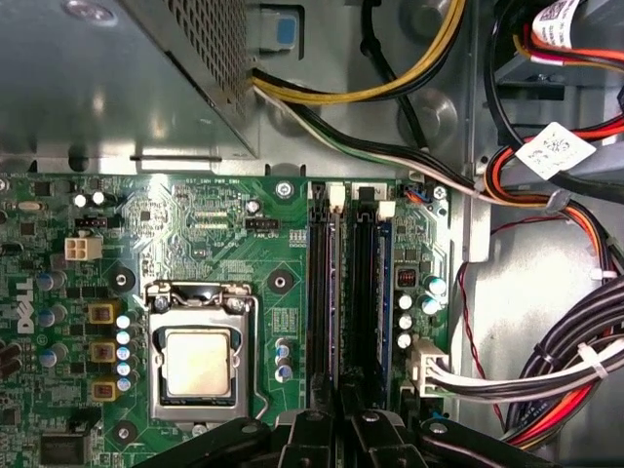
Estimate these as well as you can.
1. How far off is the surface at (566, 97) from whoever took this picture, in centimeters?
Approximately 18.6 cm.
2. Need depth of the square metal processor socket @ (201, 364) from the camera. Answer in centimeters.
Approximately 17.9 cm.
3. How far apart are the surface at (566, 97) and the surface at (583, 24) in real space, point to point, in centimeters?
Approximately 7.2 cm.
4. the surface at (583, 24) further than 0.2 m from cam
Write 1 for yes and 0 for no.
0
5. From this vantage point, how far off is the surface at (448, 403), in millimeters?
Approximately 196 mm.
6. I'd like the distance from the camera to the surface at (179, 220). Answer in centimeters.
Approximately 18.1 cm.
